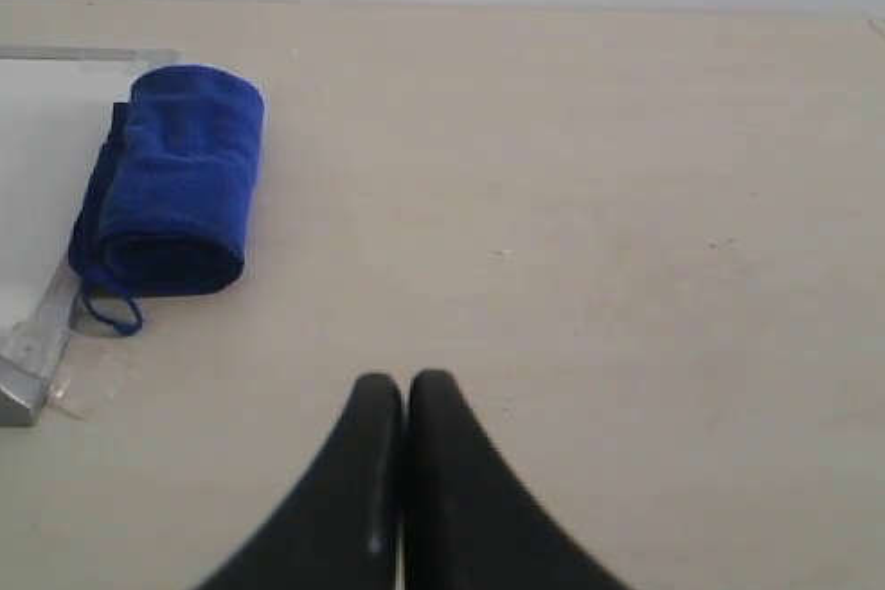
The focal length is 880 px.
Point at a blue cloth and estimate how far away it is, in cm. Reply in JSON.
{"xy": [160, 225], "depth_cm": 37.8}
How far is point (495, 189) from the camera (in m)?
0.479
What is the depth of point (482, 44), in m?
0.631
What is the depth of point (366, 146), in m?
0.511
